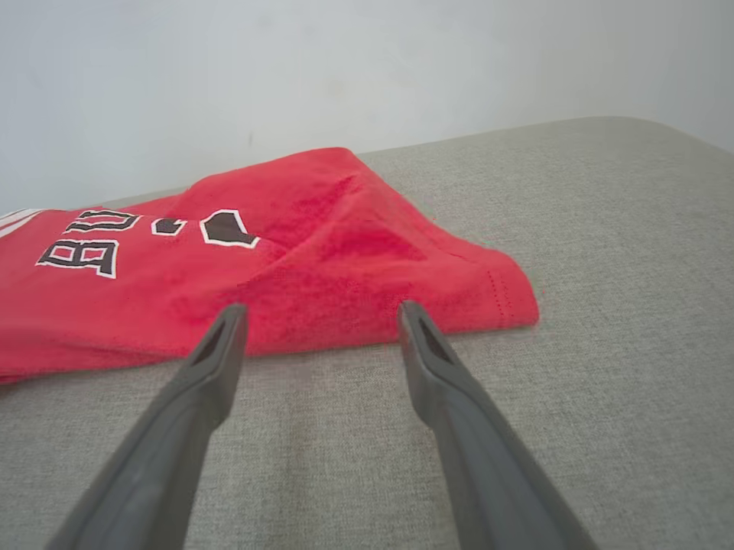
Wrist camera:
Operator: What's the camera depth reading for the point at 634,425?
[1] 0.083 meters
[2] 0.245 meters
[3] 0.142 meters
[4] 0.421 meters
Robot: 3
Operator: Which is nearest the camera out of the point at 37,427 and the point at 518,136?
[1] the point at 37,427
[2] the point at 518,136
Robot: 1
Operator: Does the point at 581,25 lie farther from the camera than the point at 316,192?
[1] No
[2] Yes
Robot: 2
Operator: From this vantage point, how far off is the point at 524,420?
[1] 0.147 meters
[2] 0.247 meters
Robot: 1
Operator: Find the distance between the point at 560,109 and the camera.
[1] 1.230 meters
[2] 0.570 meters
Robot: 2
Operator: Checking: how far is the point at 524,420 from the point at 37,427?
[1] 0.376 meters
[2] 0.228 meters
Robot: 2
